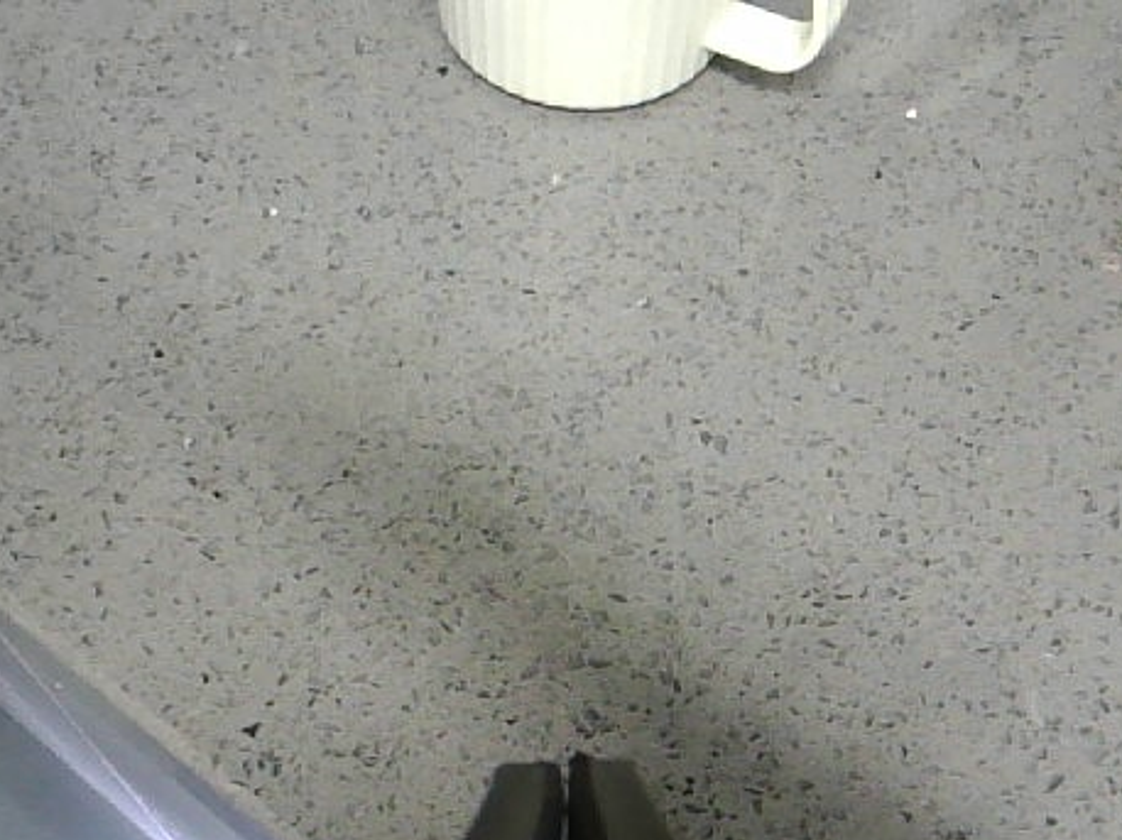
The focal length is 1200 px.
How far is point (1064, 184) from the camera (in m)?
0.301
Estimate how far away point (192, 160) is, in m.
0.291
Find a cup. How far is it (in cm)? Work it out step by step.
Pixel: (581, 55)
Edge pixels: (459, 55), (817, 55)
Size in the image = 817 - 459 = 358 px
Physical size ~ 8.8 cm
Depth = focal length * physical size / size in the image = 1200 * 8.8 / 358 = 29.5 cm
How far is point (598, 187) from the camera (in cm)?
29.3
